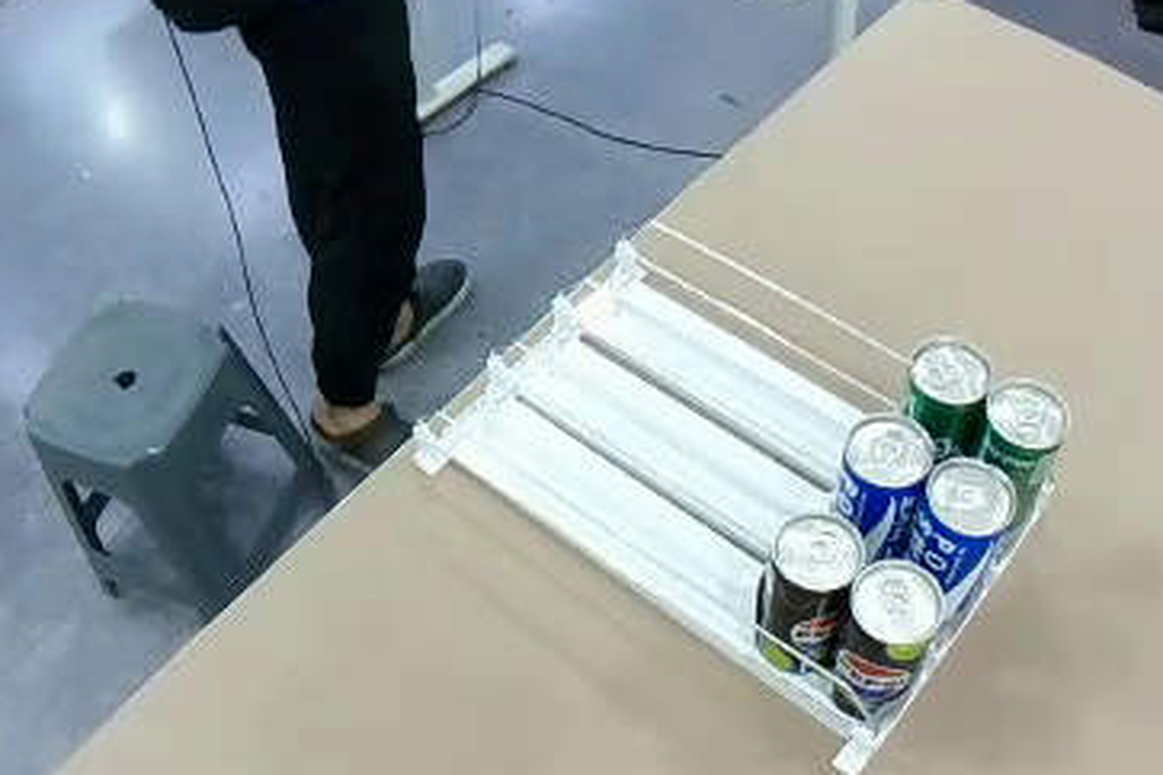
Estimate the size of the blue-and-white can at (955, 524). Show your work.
True size ≈ 6.7 cm
Edges: (931, 570), (988, 466)
Size in pixels = √((988 - 931)² + (570 - 466)²) = 119 px
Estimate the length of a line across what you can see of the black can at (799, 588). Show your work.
True size ≈ 4.8 cm
Edges: (763, 576), (844, 605)
Size in pixels = √((844 - 763)² + (605 - 576)²) = 86 px
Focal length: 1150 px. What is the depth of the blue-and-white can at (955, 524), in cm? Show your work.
Depth = focal length × true size / size in pixels = 1150 × 6.7 / 119 = 64.7 cm
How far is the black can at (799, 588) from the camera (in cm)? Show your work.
Depth = focal length × true size / size in pixels = 1150 × 4.8 / 86 = 64.2 cm
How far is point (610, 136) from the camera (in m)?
2.333
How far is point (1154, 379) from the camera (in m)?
0.819
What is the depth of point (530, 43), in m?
2.537
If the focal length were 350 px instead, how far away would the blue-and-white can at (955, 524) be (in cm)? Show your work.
Depth = focal length × true size / size in pixels = 350 × 6.7 / 119 = 19.7 cm
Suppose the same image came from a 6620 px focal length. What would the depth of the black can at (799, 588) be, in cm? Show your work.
Depth = focal length × true size / size in pixels = 6620 × 4.8 / 86 = 369.5 cm
